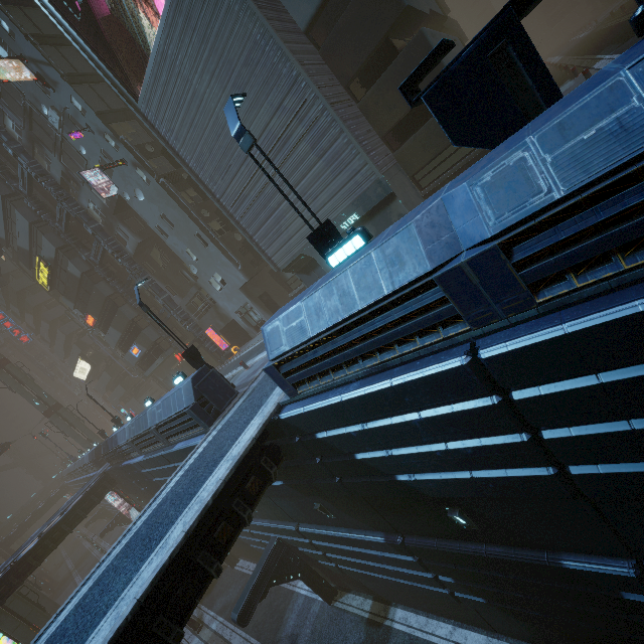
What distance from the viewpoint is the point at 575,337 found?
13.9 feet

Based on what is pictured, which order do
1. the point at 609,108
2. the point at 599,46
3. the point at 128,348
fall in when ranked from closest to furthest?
the point at 609,108 → the point at 599,46 → the point at 128,348

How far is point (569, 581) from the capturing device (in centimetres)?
751

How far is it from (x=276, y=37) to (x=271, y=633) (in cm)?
3029

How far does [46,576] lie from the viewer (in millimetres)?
58688

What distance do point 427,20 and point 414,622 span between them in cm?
3105

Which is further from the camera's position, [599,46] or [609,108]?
[599,46]

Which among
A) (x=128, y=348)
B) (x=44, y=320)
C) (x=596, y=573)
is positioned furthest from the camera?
(x=44, y=320)

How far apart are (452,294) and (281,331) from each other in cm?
444

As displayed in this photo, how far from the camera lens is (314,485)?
35.5 ft

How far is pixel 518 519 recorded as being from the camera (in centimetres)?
736

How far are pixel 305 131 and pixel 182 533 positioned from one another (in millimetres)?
16100

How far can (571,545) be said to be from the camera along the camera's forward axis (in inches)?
279

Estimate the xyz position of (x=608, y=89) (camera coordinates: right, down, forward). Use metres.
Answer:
(3.16, -2.57, 3.56)

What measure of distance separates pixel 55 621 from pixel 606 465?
13.0 m

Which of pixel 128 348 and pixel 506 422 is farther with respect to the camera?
pixel 128 348

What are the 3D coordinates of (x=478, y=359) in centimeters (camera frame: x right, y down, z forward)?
(263, 63, 541)

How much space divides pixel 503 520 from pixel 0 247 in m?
51.3

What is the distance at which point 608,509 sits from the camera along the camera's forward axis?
19.7 ft

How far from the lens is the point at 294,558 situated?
16.8 metres

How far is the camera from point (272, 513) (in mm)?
15562

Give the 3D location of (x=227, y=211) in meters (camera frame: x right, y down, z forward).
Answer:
(-5.90, -6.91, 20.20)

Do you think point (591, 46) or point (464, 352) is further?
point (591, 46)
